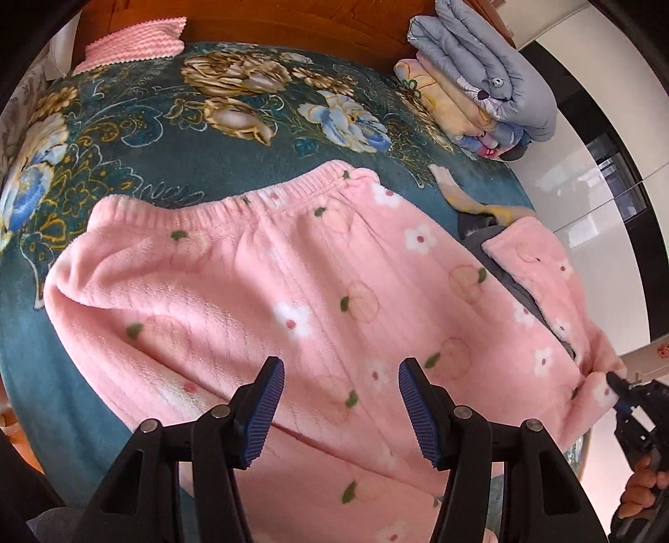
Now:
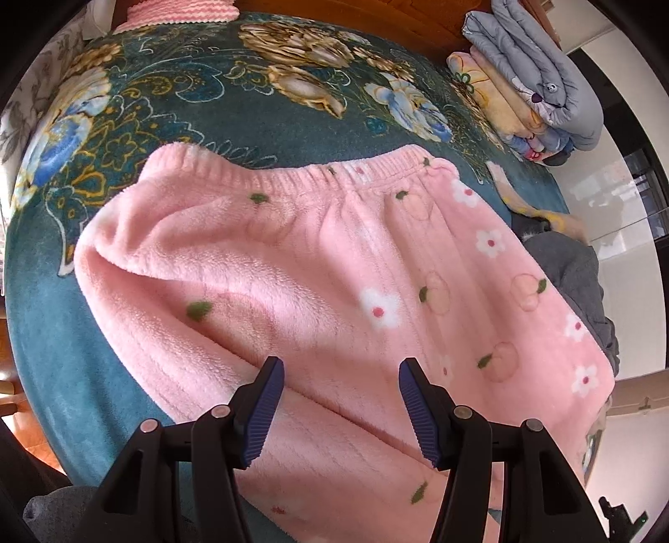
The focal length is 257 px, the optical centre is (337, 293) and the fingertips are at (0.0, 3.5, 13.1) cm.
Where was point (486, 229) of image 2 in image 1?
[413, 227]
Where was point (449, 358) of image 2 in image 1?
[381, 361]
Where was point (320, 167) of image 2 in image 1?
[235, 199]
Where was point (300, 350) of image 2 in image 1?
[216, 358]
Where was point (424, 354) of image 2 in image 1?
[340, 360]
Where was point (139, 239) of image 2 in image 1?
[86, 278]
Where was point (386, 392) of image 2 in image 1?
[304, 397]
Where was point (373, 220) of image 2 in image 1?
[282, 241]
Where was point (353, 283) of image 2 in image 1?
[266, 300]
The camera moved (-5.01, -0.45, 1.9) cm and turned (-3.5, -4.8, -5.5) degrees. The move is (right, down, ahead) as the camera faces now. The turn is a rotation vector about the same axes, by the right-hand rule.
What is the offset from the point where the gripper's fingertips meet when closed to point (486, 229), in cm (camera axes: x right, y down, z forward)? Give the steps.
In image 1: (413, 227)
Lens distortion: too large to triangulate
Depth by eye ≈ 23.3 cm
Right of the camera ≈ 15.7 cm
Down from the camera ≈ -6.7 cm
Offset = (right, down, depth) - fingertips = (15.7, -6.7, 23.3) - (0.0, 3.5, 13.1) = (15.7, -10.2, 10.2) cm
Would the fingertips close on that exact spot? no
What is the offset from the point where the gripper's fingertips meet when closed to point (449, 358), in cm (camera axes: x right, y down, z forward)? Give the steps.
In image 1: (381, 361)
Lens distortion: too large to triangulate
Depth by eye ≈ 21.1 cm
Right of the camera ≈ 10.1 cm
Down from the camera ≈ 5.8 cm
Offset = (right, down, depth) - fingertips = (10.1, 5.8, 21.1) - (0.0, 3.5, 13.1) = (10.1, 2.3, 8.0) cm
Would the fingertips close on that exact spot? no
